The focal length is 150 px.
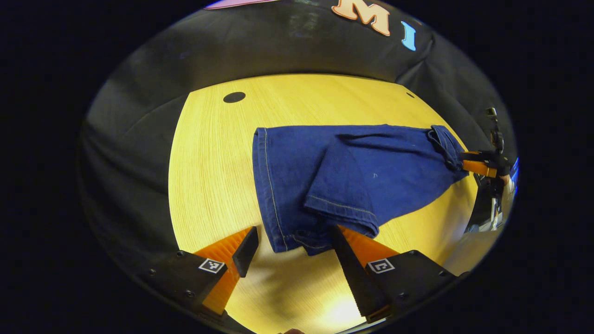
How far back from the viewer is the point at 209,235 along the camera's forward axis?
0.406 ft

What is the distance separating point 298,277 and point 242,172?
0.15 m

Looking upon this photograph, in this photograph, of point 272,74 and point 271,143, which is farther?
point 272,74

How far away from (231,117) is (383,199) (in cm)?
27.1

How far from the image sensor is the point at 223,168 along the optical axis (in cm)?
16.6

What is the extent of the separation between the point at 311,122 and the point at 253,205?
0.17m

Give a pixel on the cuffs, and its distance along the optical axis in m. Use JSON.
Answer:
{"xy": [297, 232], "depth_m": 0.138}

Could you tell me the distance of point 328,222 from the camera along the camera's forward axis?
0.473 ft

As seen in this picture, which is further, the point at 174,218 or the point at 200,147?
the point at 200,147

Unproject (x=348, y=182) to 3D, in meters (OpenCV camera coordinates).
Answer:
(0.061, 0.016, 0.167)

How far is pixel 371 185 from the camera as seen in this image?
17.6cm

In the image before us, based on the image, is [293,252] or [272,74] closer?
[293,252]

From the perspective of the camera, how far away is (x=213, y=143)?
185 mm

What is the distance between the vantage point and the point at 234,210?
142 millimetres

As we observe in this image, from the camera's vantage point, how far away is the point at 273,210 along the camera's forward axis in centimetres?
14.6

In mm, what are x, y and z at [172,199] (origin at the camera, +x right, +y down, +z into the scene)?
(-154, 42, 133)

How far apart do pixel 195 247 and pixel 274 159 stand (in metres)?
0.15

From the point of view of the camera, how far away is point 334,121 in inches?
9.52
